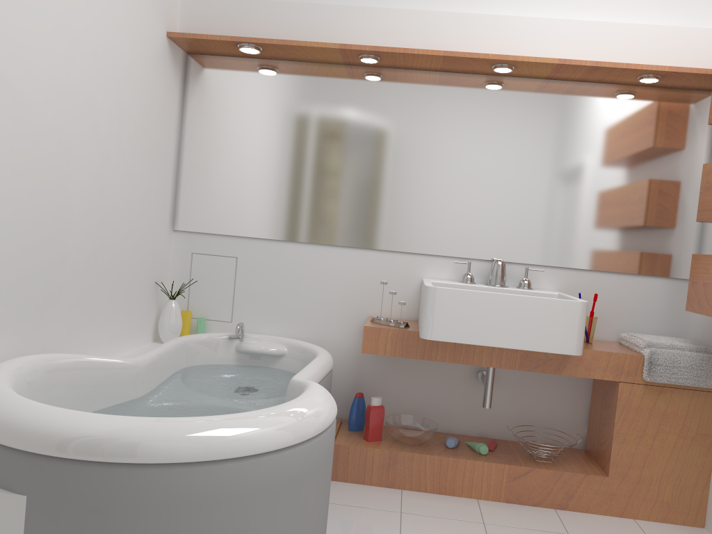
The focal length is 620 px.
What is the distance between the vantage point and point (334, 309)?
10.1 feet

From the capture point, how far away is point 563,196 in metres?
2.96

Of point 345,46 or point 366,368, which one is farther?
point 366,368

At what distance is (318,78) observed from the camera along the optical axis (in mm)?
3036

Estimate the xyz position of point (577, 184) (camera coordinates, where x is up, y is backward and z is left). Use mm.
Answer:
(394, -2949, -1059)

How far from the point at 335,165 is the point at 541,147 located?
3.27 ft

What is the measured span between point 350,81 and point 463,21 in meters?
0.59

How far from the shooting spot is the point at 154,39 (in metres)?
2.70

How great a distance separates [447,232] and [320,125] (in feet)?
2.69

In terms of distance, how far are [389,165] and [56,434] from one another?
209 centimetres

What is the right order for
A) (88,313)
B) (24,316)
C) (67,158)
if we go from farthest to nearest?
(88,313)
(67,158)
(24,316)

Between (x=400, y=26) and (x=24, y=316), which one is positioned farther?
(x=400, y=26)

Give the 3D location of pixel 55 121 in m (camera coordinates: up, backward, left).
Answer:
(0.48, -2.04, 0.99)

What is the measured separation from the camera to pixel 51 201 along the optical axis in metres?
2.05

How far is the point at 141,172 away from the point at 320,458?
166cm

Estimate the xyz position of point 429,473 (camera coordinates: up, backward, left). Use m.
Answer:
(-0.91, -2.72, -0.32)

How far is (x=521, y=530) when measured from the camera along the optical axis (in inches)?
96.2

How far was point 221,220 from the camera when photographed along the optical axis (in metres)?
3.11

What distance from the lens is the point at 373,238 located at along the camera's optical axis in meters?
3.04

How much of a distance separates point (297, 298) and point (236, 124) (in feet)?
3.03

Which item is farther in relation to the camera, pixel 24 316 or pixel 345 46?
pixel 345 46

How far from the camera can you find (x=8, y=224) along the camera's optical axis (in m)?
1.85

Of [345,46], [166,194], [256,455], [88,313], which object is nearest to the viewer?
[256,455]
